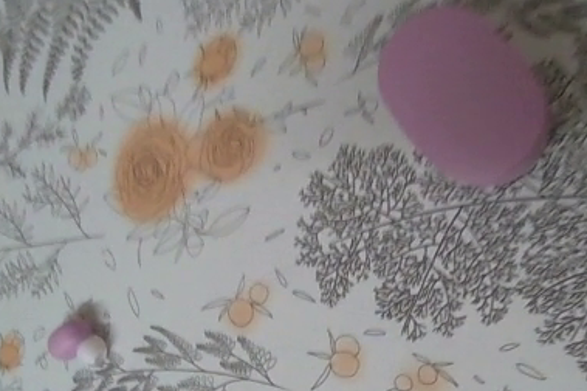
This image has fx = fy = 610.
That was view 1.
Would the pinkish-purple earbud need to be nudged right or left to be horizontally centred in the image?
Right
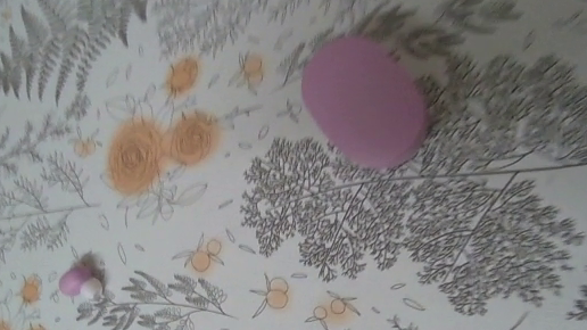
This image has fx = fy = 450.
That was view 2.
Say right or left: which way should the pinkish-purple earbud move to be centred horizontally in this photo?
Right
